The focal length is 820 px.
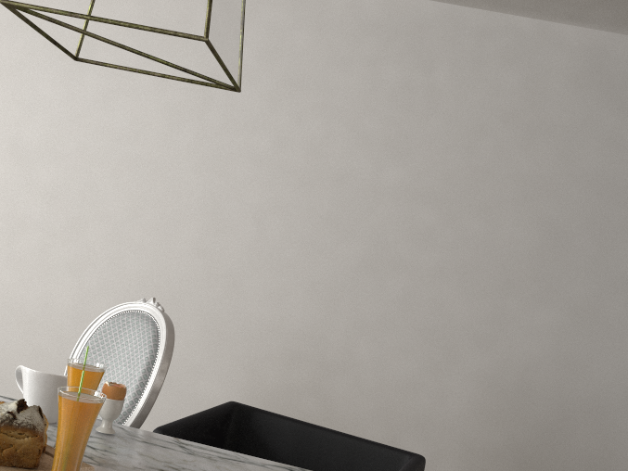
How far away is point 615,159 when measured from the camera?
390 cm

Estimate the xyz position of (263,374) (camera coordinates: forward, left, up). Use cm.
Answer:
(394, 24, -67)

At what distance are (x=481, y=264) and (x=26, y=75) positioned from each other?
2426mm

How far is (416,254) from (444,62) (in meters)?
0.92

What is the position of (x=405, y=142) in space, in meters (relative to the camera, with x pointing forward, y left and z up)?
(3.96, -0.44, 0.44)

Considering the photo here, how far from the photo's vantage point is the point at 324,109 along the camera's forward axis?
3.99 metres

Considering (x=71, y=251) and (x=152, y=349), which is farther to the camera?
(x=71, y=251)

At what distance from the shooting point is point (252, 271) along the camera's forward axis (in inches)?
156

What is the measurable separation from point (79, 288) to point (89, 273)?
9cm

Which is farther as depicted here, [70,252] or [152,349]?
[70,252]

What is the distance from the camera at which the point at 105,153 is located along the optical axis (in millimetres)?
4049

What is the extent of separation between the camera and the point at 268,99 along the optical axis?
4014mm

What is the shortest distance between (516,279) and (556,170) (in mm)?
544

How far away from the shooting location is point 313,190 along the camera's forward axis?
397 centimetres

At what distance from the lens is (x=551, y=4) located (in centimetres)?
374

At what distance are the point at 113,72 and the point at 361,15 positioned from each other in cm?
125

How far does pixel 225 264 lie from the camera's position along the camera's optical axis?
3978mm

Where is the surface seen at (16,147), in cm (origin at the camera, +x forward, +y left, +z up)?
(408, 149, 44)

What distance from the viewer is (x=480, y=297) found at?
390 centimetres

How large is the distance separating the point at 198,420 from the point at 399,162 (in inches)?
86.4
